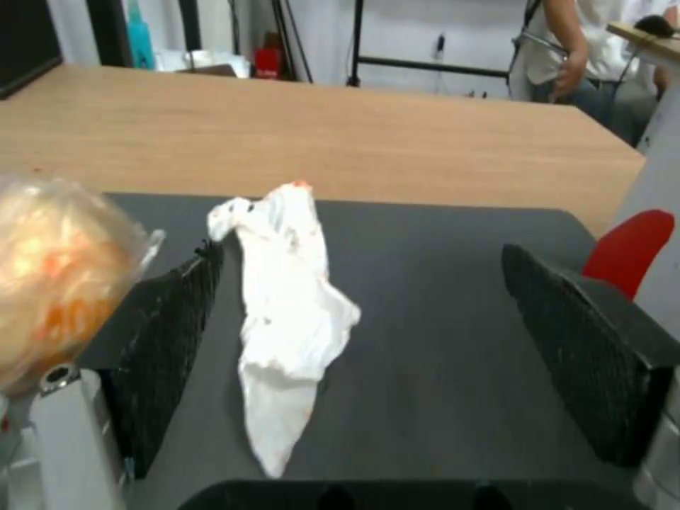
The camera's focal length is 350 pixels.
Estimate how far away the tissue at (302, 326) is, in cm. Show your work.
Actual size ≈ 6.4 cm
Edge pixels: (241, 338), (360, 316)
Size in pixels = √((360 - 241)² + (338 - 316)²) = 121 px
Depth = focal length × actual size / size in pixels = 350 × 6.4 / 121 = 18.5 cm
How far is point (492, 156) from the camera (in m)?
0.416
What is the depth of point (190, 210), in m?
0.275
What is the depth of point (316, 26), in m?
2.419
